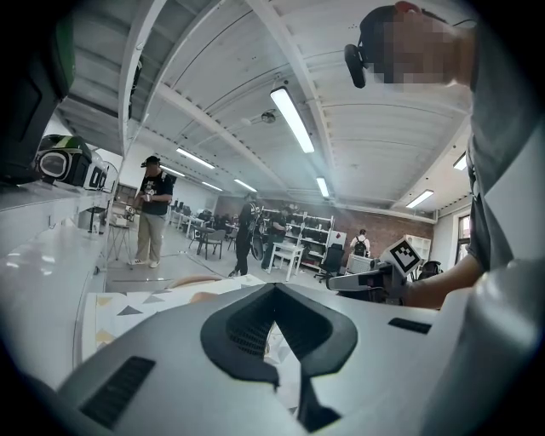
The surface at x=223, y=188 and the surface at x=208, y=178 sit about 0.8 m from each other.
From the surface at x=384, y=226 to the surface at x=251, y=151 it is 4.7 m.
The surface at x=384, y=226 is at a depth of 3.4 m.
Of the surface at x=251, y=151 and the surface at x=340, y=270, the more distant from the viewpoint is the surface at x=340, y=270.
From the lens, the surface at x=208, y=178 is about 4.9 m away.
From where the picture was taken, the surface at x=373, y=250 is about 3.5 m away.
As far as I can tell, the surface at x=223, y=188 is 5.5 m from the camera.
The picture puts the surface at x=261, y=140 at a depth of 2.6 m.
